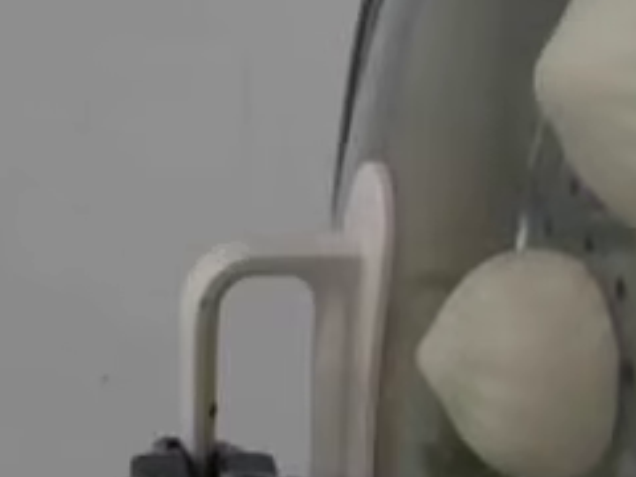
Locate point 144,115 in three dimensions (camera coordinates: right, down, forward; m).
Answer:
(-0.098, -0.069, 0.484)

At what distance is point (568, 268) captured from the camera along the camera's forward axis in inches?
11.38

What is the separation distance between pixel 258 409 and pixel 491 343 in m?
0.271

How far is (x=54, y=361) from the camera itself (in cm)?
49.7

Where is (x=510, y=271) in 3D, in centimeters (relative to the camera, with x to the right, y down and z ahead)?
(5.9, 1.1, 29.2)

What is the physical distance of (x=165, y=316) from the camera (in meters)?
0.507

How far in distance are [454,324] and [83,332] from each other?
0.273 metres

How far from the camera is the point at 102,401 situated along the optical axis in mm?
507

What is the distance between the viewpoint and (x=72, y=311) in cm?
49.5

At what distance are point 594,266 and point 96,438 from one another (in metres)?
0.328

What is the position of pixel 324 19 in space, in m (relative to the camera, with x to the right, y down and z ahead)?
(0.002, -0.121, 0.494)

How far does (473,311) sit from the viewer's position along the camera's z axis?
11.52 inches

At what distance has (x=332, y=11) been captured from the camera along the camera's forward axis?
1.621 ft

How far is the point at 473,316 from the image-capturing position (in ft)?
0.957

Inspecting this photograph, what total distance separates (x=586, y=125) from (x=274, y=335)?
33.6cm

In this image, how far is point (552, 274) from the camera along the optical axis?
0.287m
